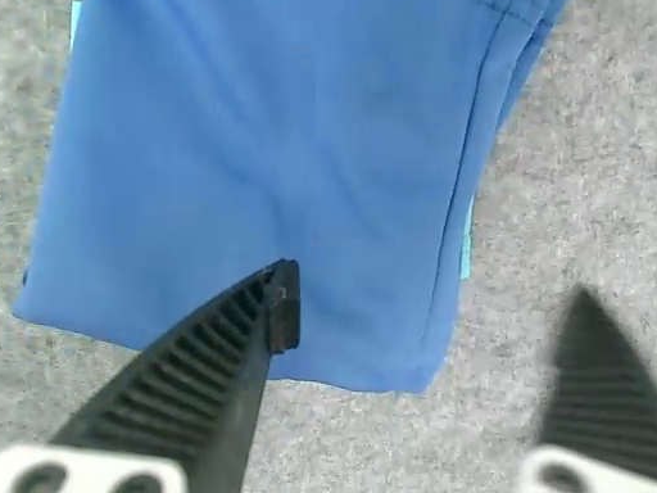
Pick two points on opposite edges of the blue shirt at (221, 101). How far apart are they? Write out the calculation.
Actual size ≈ 13.5 cm
Endpoints: (67, 78), (491, 143)
Size in pixels = √((491 − 67)² + (143 − 78)²) = 429 px
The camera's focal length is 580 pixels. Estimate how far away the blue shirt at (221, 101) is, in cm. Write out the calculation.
Distance = focal length × actual size ÷ size in pixels = 580 × 13.5 ÷ 429 = 18.3 cm
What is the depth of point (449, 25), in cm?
17.7
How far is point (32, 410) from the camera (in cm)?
23.9
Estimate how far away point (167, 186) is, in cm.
18.7
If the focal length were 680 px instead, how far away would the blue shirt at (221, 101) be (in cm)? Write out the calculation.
Distance = focal length × actual size ÷ size in pixels = 680 × 13.5 ÷ 429 = 21.4 cm
